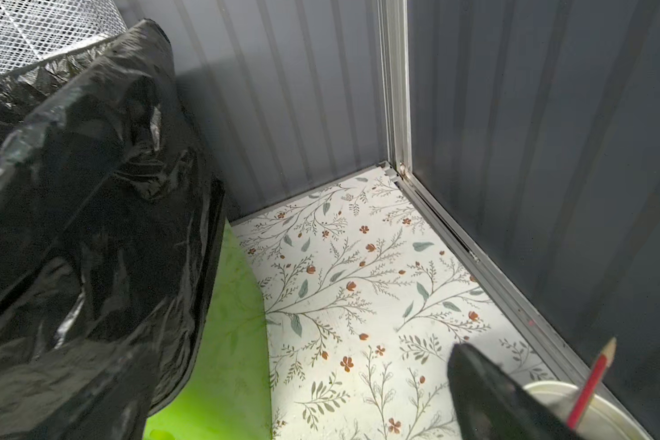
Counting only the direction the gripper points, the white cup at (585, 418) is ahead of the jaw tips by 7 cm.
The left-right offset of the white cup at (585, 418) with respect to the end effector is 22 cm to the right.
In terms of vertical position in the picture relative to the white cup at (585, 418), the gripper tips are further up.
